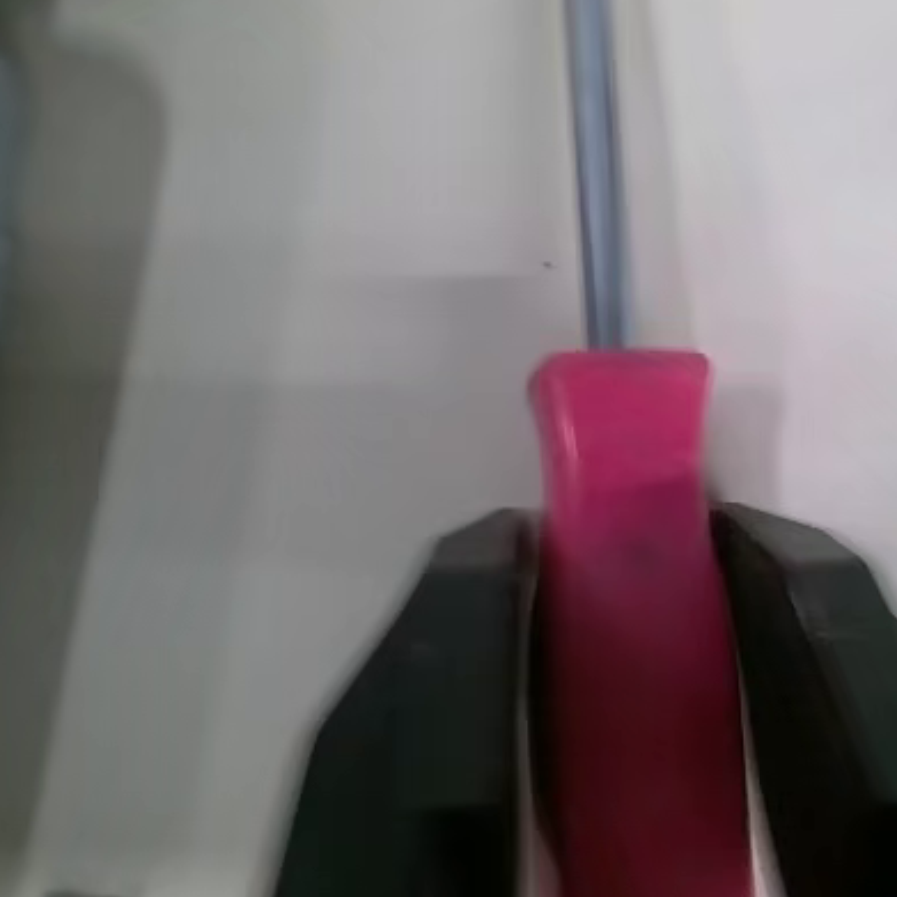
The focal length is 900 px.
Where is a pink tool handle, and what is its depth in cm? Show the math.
Pixel: (643, 728)
Edges: (546, 691), (734, 678)
Size in pixels = √((734 − 546)² + (691 − 678)²) = 188 px
Physical size ≈ 1.8 cm
Depth = focal length × physical size / size in pixels = 900 × 1.8 / 188 = 8.6 cm
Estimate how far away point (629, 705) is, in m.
0.08
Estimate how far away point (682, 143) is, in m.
0.11
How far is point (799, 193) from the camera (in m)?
0.11
